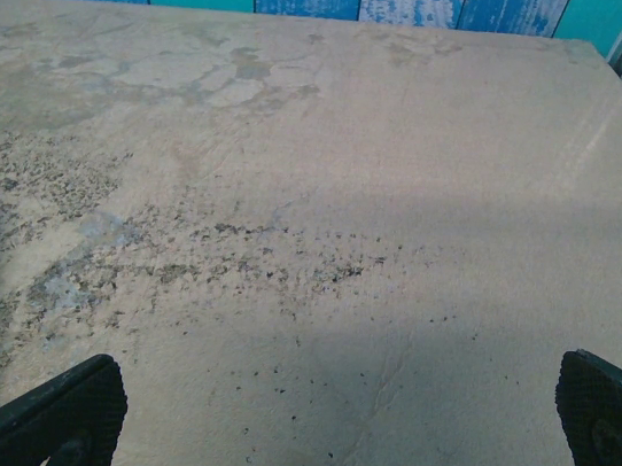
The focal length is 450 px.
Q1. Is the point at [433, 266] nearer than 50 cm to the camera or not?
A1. yes

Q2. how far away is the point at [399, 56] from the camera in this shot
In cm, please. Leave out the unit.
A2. 35.9

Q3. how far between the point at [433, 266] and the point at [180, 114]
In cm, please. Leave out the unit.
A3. 18.5

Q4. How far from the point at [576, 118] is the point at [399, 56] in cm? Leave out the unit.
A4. 14.3

